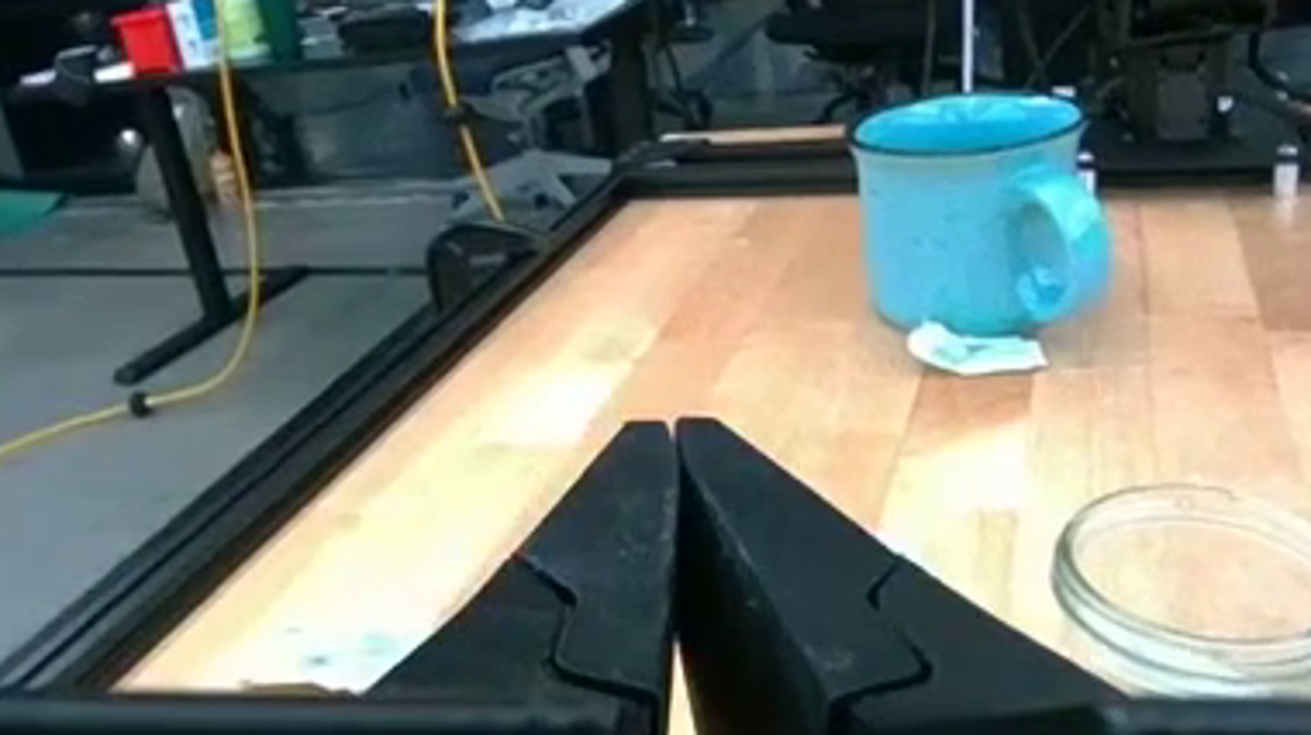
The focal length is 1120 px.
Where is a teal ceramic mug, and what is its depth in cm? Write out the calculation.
Position in the image: (988, 250)
Edges: (864, 230), (1094, 200)
Size in pixels = √((1094 − 864)² + (230 − 200)²) = 232 px
True size ≈ 10.2 cm
Distance = focal length × true size ÷ size in pixels = 1120 × 10.2 ÷ 232 = 49.2 cm
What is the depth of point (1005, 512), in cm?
40.3
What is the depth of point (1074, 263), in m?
0.481
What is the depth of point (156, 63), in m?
2.250
